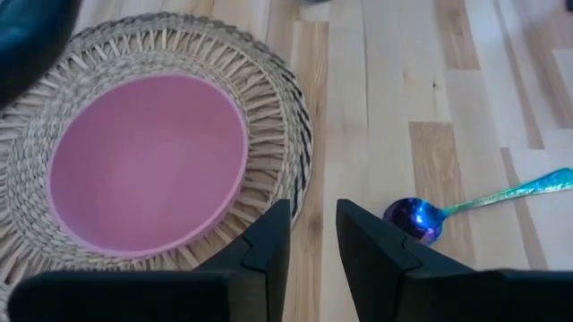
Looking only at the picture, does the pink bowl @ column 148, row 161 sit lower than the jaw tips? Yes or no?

No

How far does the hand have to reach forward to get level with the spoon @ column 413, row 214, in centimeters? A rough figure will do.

12 centimeters

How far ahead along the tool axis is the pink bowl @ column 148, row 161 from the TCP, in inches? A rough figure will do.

6 inches

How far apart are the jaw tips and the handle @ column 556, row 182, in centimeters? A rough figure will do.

29 centimeters

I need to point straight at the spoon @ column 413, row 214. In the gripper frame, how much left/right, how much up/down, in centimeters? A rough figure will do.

10 centimeters to the right; 7 centimeters down

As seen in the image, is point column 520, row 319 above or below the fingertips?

Below

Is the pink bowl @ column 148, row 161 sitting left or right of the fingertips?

Left

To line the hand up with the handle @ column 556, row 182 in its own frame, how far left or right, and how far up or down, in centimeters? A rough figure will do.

24 centimeters to the right; 5 centimeters down

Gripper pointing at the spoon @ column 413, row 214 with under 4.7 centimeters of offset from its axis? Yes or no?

No

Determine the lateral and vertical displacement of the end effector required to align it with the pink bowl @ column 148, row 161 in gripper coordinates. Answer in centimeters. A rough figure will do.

15 centimeters to the left; 4 centimeters down

